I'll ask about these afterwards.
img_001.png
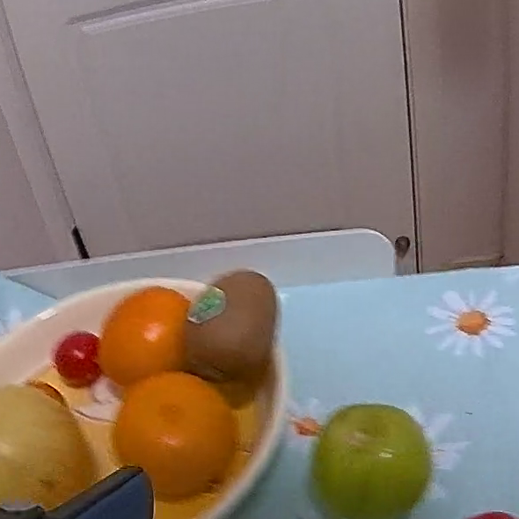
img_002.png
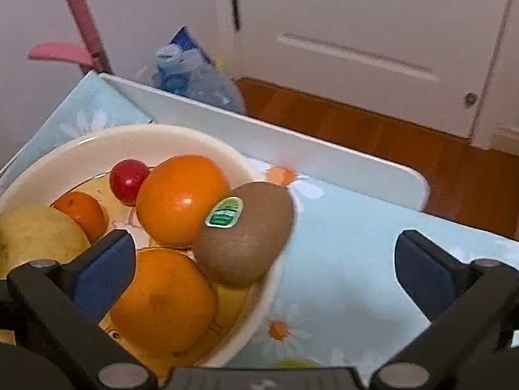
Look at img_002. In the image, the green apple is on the left.
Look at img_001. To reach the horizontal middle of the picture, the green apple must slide left.
